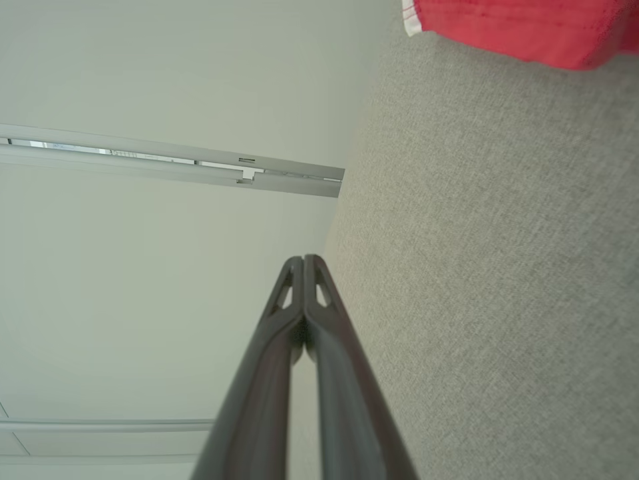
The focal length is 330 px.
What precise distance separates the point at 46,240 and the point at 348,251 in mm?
642

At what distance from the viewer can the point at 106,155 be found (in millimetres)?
563

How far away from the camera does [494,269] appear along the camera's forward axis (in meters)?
0.171

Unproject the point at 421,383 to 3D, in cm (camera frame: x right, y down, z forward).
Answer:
(6.6, 9.3, 21.8)

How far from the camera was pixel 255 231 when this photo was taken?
702 mm

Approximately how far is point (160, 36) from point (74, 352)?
2.461ft

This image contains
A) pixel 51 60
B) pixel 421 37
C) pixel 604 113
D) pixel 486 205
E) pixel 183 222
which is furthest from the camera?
pixel 183 222

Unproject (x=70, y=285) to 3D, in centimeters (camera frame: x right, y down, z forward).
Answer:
(-55.0, 10.1, 66.9)

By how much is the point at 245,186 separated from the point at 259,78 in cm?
20.0

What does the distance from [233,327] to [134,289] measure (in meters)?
0.254

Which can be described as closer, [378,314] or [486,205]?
[486,205]

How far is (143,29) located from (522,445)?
0.659 meters

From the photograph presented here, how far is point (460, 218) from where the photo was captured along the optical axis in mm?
196

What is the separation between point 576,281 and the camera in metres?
0.134

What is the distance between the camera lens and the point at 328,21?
0.545 m

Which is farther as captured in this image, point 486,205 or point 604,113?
point 486,205

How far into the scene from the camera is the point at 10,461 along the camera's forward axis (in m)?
0.942

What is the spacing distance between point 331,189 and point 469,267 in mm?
518

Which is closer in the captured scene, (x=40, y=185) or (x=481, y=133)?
(x=481, y=133)

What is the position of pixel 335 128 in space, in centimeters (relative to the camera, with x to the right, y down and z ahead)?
(3.0, -21.8, 64.4)

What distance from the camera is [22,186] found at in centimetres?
55.8

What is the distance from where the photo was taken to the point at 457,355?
190 millimetres

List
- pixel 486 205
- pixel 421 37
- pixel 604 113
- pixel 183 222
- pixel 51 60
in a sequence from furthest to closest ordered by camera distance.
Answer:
1. pixel 183 222
2. pixel 51 60
3. pixel 421 37
4. pixel 486 205
5. pixel 604 113
